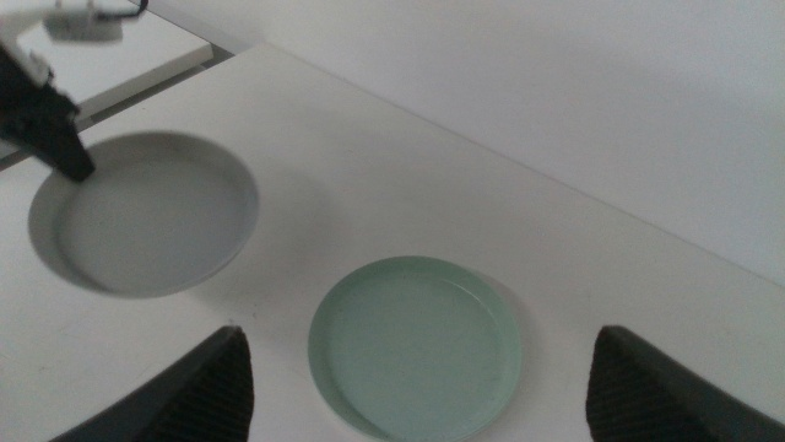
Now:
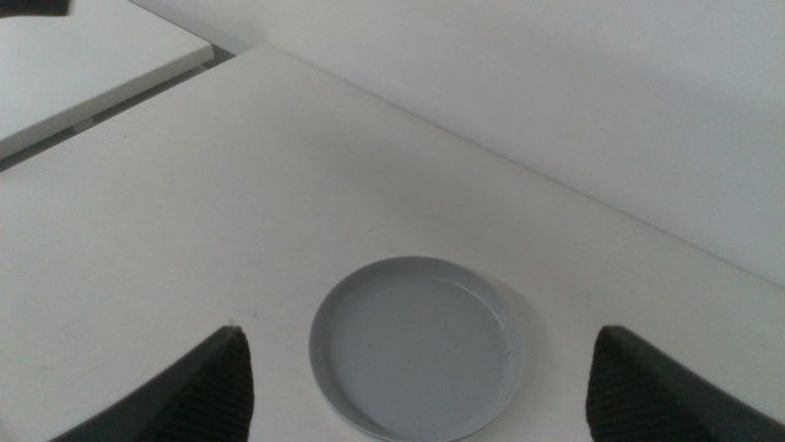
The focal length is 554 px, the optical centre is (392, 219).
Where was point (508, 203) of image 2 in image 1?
[506, 203]
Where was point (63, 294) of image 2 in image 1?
[63, 294]
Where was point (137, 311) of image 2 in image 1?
[137, 311]
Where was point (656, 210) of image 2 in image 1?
[653, 210]
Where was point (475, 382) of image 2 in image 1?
[472, 381]
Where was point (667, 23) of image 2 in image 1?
[664, 25]
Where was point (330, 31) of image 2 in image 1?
[329, 30]
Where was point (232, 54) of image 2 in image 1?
[231, 54]
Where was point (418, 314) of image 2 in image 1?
[416, 314]
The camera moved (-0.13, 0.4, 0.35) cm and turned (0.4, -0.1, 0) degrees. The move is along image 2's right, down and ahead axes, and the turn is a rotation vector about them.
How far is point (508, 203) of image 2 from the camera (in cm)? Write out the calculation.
Match in image 1: (506, 203)
Lens distortion: small
With the camera's turn undone = (506, 203) rotated by (-0.4, 0.1, 0) degrees = (507, 207)
Parallax in y = 207 - 203 = 4 px, too small to triangulate
Depth by eye ≈ 63.5 cm
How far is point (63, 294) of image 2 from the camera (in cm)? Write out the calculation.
Match in image 1: (63, 294)
Lens distortion: small
With the camera's turn undone = (63, 294) rotated by (-0.4, 0.1, 0) degrees = (64, 298)
Parallax in y = 298 - 294 = 4 px, too small to triangulate
Depth by eye ≈ 53.6 cm
